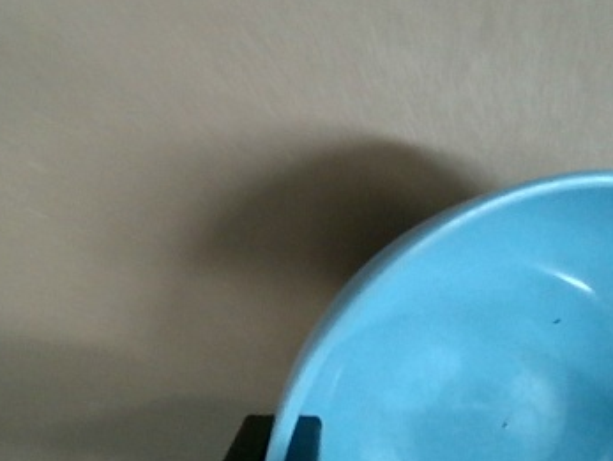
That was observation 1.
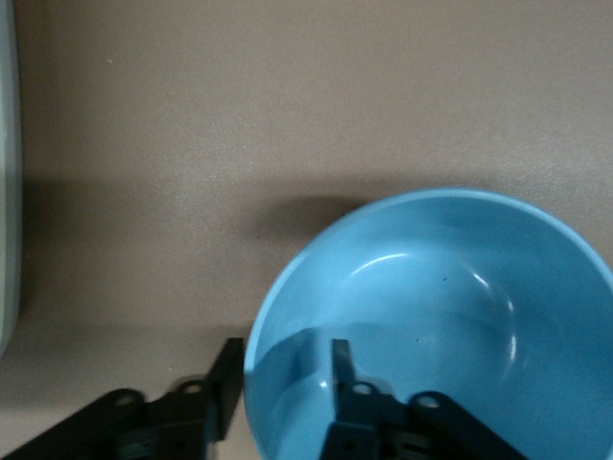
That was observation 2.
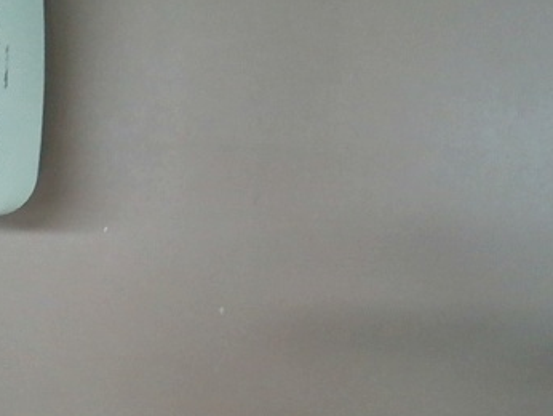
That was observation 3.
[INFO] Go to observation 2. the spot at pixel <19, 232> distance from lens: 15.1 cm
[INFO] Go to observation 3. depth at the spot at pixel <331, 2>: 60.6 cm
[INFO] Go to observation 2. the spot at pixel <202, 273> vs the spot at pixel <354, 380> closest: the spot at pixel <354, 380>
